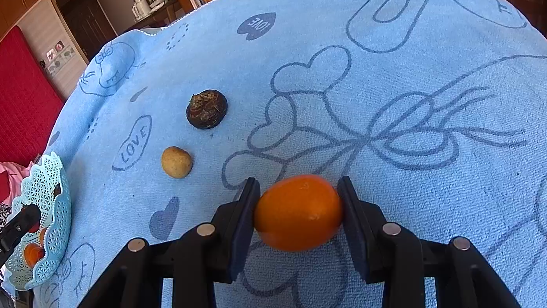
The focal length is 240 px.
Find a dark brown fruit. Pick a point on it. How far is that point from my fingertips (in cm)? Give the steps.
Where the fingertips would meet: pixel (300, 188), depth ≈ 12.9 cm
Dark brown fruit: pixel (206, 110), depth ≈ 20.2 cm
Ahead = object depth − fingertip depth = 20.2 − 12.9 = 7.3 cm
Right of the fingertips ≈ -8.3 cm
Down from the fingertips ≈ -4.7 cm
Distance = √(ahead² + right² + down²) = √(7.3² + (-8.3)² + (-4.7)²) = 12.0 cm
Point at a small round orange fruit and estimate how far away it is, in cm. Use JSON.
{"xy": [299, 212], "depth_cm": 9.4}
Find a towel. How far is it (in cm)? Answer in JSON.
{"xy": [388, 72], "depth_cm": 18.2}
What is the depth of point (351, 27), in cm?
24.2
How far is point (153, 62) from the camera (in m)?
0.40
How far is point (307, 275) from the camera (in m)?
0.11
